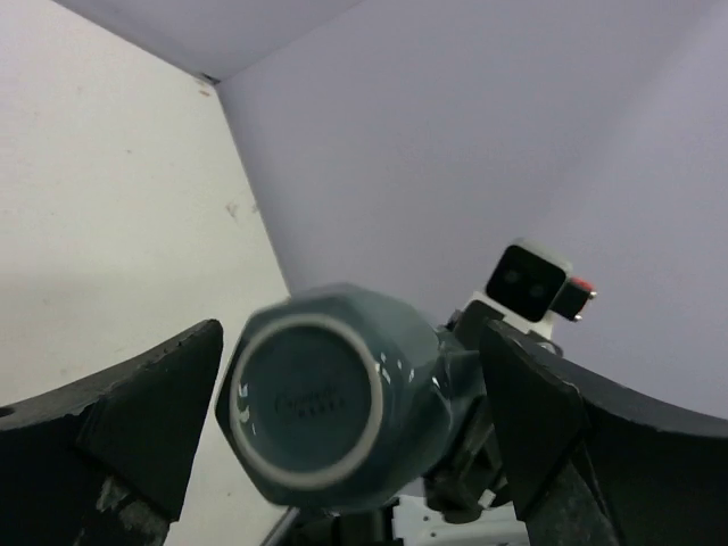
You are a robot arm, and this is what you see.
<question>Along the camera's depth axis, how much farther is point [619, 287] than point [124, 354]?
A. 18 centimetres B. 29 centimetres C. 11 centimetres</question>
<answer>B</answer>
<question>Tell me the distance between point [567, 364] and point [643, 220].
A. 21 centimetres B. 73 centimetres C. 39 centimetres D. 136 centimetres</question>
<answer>B</answer>
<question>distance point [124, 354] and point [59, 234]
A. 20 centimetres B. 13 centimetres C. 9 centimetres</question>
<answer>B</answer>
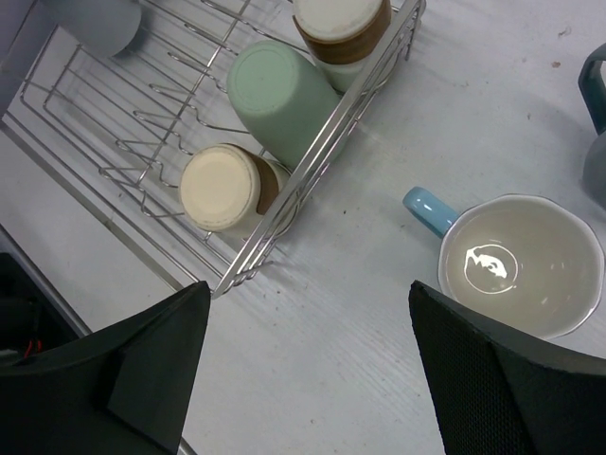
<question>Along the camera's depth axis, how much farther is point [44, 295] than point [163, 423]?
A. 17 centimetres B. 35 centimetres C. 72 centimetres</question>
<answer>B</answer>
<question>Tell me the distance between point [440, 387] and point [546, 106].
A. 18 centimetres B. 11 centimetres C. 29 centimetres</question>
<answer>C</answer>
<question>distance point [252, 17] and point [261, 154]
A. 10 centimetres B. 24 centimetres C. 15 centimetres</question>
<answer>C</answer>
